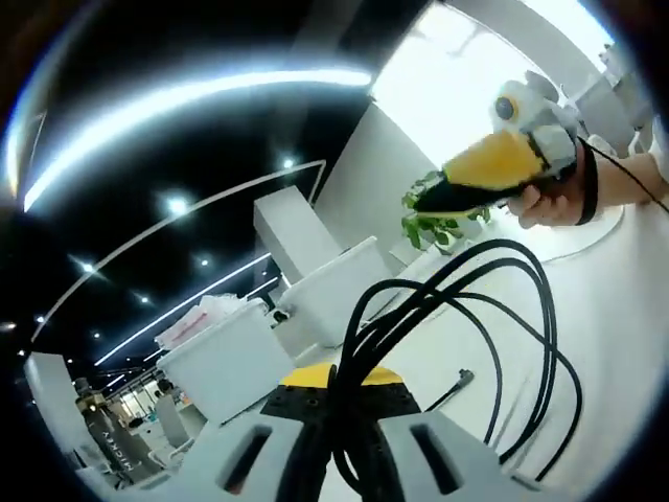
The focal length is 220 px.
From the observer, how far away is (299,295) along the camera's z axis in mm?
663

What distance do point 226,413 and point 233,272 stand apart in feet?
15.282

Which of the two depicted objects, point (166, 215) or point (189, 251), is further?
point (189, 251)

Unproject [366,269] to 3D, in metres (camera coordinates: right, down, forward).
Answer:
(0.087, 0.051, 0.785)

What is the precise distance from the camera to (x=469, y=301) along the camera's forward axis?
34.6 cm

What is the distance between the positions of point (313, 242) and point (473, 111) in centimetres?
268.4

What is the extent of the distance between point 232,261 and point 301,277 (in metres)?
2.460

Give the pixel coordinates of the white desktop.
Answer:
[617, 303]

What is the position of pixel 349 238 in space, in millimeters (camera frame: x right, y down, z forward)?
(155, -321, 4405)

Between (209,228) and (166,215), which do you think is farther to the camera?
(209,228)

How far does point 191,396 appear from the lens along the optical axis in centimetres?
45.1

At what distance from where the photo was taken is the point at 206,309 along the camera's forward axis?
0.563 m

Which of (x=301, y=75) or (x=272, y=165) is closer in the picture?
(x=301, y=75)

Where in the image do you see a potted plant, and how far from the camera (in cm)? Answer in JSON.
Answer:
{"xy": [429, 225], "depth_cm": 85.2}

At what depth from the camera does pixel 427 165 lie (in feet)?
7.896

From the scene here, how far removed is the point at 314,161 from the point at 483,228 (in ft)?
10.274

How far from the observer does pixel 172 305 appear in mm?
3895

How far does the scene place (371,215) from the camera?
3.616 meters

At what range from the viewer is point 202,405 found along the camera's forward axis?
457 mm

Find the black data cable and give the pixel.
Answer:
(460, 303)
